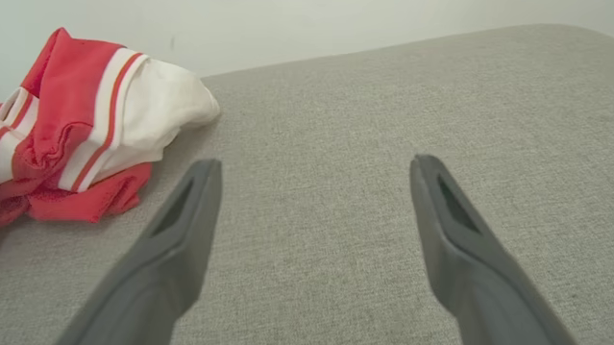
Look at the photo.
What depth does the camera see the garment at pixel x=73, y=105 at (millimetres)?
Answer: Around 280 millimetres.
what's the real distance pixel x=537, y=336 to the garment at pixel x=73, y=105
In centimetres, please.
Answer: About 28.0 centimetres, straight-line.
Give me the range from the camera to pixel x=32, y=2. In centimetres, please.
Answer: That's 61.9 centimetres.
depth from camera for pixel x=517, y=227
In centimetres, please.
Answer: Estimated at 24.4 centimetres.
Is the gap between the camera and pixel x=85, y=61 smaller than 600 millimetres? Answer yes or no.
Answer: yes
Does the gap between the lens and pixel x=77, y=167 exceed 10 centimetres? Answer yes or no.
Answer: yes
